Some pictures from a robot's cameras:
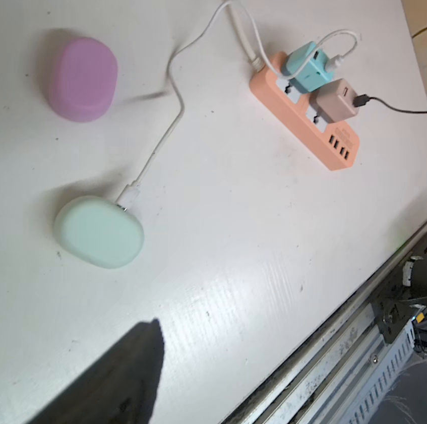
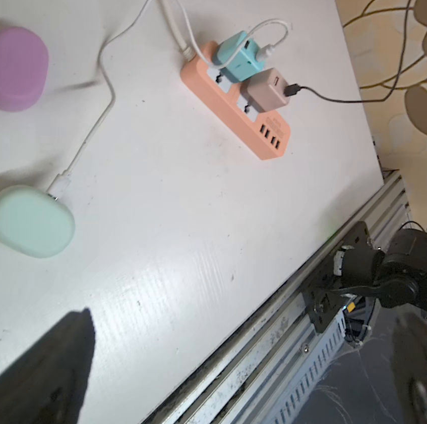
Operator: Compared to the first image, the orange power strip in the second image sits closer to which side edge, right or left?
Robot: left
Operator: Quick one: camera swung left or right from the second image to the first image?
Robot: left
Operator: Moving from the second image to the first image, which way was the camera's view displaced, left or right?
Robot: left
